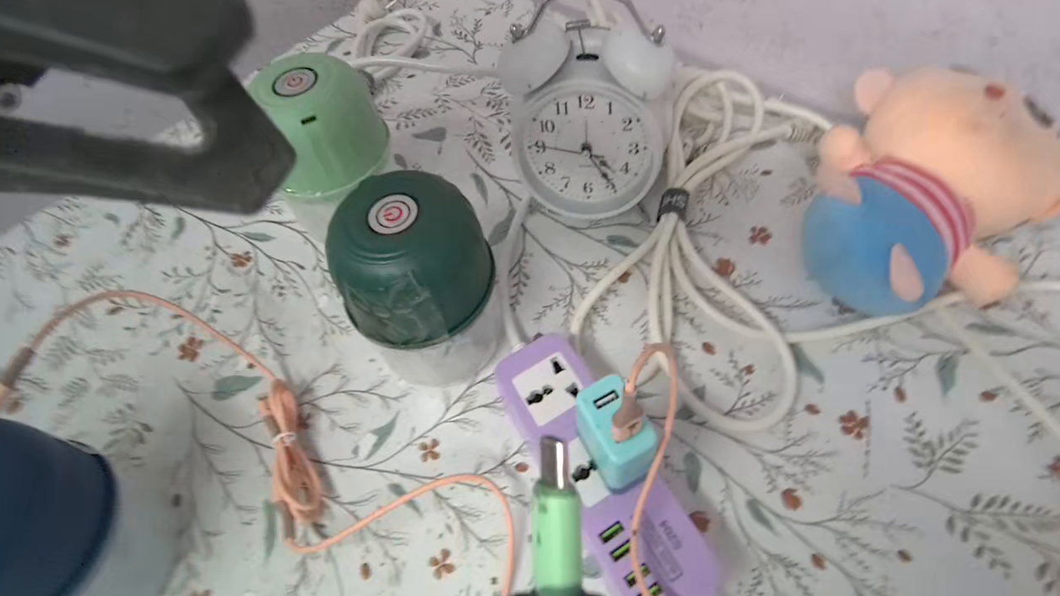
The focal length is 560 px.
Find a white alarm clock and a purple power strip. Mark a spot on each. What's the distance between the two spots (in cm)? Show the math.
White alarm clock: pixel (584, 77), depth ≈ 34.2 cm
Purple power strip: pixel (540, 376), depth ≈ 33.0 cm
Difference in the image plane ≈ 17.1 cm
Depth difference = 34.2 - 33.0 = 1.2 cm
Total distance = √(difference in the image plane² + depth difference²) = √(17.1² + 1.2²) = 17.1 cm
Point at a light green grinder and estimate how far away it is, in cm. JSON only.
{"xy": [311, 91], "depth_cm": 35.5}
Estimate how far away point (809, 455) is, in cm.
32.4
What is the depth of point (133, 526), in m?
0.287
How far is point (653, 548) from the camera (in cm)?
27.5
